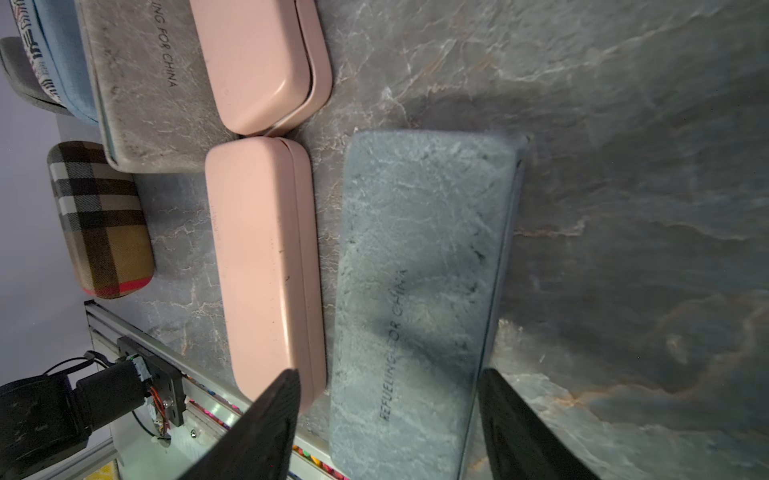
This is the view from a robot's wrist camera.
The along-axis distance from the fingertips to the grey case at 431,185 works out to three centimetres.
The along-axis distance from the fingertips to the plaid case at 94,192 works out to twenty centimetres.
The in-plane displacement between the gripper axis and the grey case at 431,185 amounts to one centimetre to the right and six centimetres up.
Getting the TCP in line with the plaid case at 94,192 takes thirty centimetres to the left and zero centimetres up.
